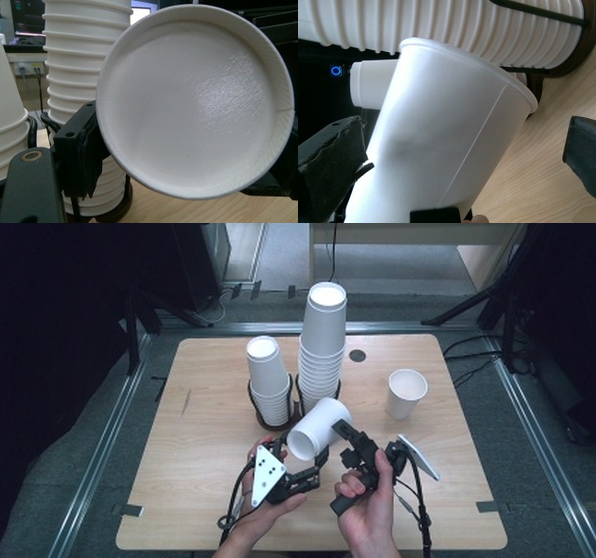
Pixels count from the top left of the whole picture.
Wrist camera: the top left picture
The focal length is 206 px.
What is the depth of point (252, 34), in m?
0.08
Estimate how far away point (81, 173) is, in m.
0.07
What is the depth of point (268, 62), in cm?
8.0
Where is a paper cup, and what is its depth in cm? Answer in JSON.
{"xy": [193, 100], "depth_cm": 8.3}
